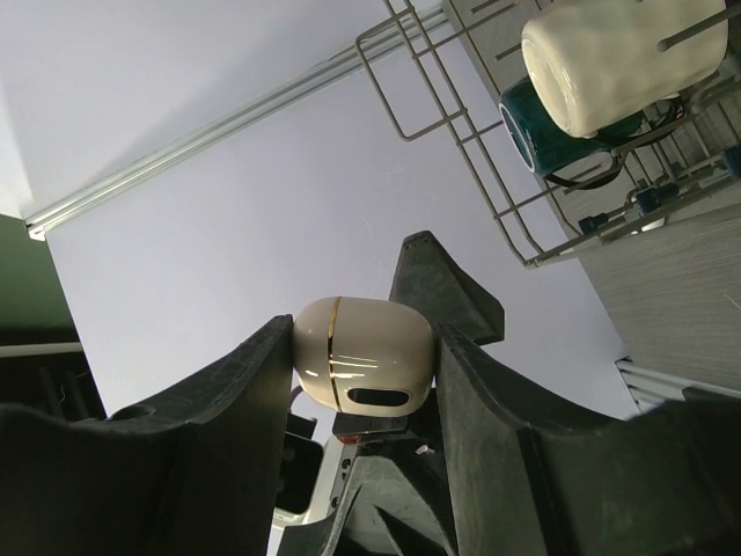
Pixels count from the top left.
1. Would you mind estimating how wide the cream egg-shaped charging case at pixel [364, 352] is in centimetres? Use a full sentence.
To fit around the cream egg-shaped charging case at pixel [364, 352], the fingers should spread 4.2 cm.
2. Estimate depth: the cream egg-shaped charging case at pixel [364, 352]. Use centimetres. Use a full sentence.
The cream egg-shaped charging case at pixel [364, 352] is at a depth of 13.0 cm.
